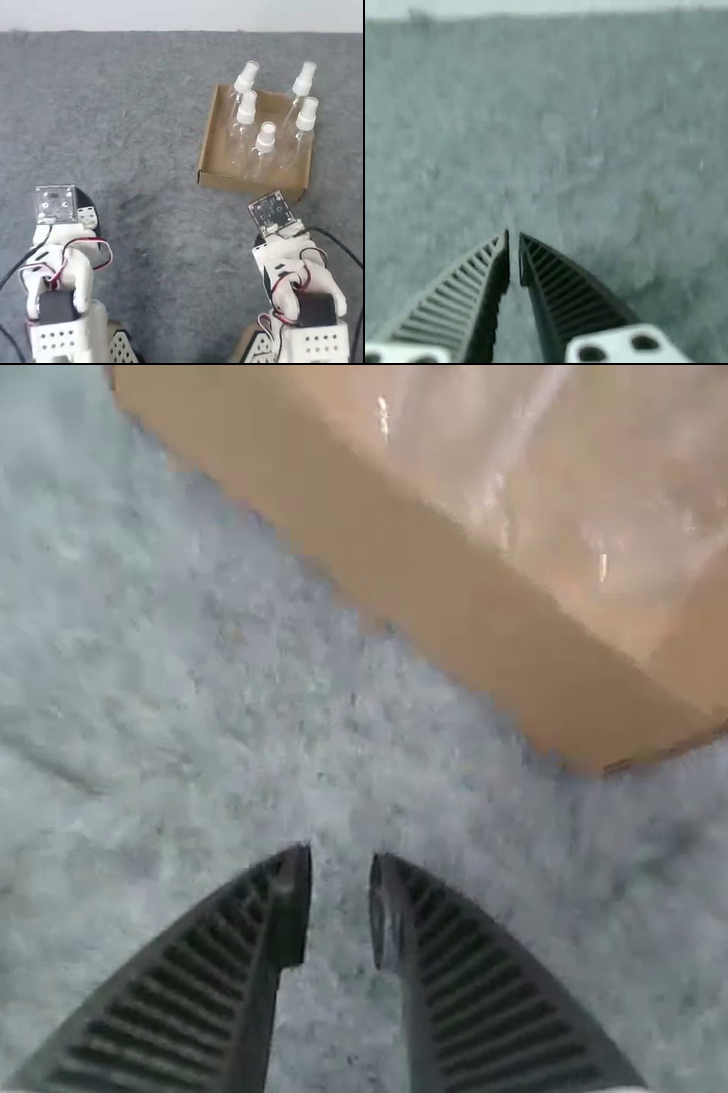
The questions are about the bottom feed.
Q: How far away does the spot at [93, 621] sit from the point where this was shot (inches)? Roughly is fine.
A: 7 in
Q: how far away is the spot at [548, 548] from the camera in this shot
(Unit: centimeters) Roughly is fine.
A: 21 cm
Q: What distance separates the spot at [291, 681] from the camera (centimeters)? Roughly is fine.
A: 18 cm
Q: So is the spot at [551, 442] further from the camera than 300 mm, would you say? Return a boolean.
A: false
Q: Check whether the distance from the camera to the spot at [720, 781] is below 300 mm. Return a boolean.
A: true
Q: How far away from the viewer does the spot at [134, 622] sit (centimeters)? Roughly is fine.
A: 18 cm
